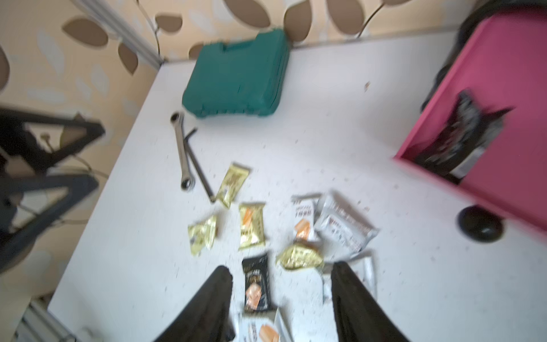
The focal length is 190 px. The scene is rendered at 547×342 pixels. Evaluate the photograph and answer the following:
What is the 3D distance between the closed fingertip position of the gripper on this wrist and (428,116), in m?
0.199

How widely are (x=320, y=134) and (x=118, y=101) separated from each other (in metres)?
0.645

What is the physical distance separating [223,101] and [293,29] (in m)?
0.225

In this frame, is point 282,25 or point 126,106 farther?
point 126,106

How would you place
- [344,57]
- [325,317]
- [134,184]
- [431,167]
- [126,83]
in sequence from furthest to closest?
[126,83], [134,184], [344,57], [325,317], [431,167]

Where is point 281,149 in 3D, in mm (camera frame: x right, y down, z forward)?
(9, -34, 386)

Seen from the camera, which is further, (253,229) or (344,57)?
(344,57)

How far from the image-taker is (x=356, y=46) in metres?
0.406

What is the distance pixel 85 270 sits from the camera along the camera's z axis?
0.462 meters

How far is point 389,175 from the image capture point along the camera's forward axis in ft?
1.004

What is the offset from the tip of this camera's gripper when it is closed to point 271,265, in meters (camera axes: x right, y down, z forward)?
(-0.011, 0.104, 0.230)

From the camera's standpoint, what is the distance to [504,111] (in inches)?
6.69

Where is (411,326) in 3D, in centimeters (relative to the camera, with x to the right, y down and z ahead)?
(17.0, 18.9, 24.3)

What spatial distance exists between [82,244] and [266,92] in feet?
1.941

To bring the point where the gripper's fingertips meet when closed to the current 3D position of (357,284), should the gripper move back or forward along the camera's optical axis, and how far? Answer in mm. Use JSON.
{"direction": "back", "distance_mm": 18}

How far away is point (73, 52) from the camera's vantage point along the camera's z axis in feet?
1.656

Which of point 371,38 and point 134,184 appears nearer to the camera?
point 371,38

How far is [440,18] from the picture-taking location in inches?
13.71

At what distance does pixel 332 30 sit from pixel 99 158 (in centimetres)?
71.6

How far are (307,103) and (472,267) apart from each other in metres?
0.343

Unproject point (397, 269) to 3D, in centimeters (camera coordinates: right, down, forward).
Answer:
(16.6, 13.2, 26.6)

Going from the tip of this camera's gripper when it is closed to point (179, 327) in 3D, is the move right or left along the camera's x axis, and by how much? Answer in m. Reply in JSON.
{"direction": "left", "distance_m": 0.031}

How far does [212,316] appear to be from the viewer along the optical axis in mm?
72

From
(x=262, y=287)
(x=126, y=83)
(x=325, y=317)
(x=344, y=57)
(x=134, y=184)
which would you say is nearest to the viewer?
(x=325, y=317)

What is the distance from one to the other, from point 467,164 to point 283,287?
279 mm

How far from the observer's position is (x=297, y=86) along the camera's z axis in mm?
423

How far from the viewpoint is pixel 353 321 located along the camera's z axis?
2.78 inches
